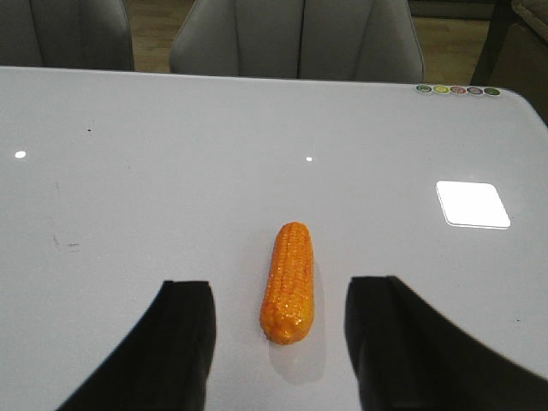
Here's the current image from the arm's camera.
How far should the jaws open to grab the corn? 1.6 inches
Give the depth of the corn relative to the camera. 13.8 inches
